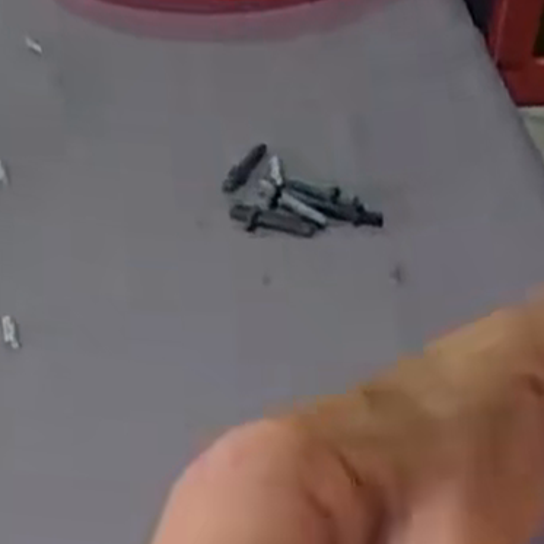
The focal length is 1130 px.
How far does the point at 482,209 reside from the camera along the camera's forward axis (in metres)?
0.47

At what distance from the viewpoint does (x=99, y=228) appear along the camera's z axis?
0.49 meters

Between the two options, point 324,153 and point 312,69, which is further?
point 312,69

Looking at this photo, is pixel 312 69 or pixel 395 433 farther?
pixel 312 69

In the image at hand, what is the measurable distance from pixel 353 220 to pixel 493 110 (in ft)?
0.33

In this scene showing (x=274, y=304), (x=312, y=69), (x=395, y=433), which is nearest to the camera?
(x=395, y=433)

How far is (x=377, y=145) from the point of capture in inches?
19.77

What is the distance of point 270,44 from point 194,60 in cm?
4.1

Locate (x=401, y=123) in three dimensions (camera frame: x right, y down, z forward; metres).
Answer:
(0.059, -0.067, 0.511)

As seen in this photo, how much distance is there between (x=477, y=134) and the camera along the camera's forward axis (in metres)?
0.50

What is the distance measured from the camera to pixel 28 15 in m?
0.57

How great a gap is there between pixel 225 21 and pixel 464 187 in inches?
6.66

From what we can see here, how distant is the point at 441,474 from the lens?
219mm

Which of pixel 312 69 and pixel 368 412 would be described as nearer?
pixel 368 412

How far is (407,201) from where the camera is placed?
0.47 meters

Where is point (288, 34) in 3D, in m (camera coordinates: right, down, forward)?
(0.008, -0.120, 0.571)

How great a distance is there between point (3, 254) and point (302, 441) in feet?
0.91

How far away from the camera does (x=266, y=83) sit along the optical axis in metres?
0.55

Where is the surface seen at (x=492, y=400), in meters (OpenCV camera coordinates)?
(0.048, 0.028, 0.243)

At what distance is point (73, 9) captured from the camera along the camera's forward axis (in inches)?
23.10

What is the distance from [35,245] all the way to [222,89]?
0.13m

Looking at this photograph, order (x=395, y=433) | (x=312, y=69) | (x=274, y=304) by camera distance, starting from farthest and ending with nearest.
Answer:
(x=312, y=69)
(x=274, y=304)
(x=395, y=433)

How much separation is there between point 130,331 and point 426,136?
0.516 feet
